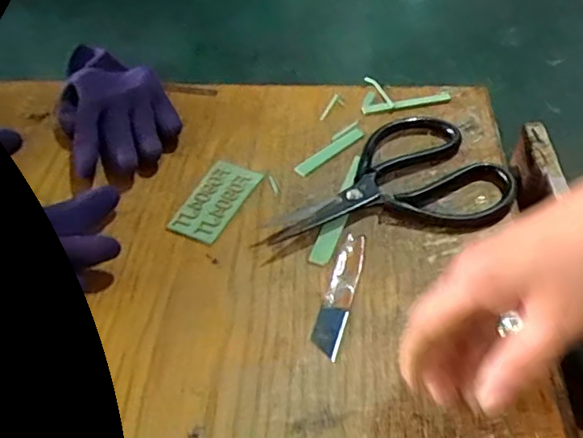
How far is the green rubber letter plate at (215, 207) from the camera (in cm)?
42.3
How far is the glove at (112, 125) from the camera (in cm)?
49.3
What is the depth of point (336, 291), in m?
0.358
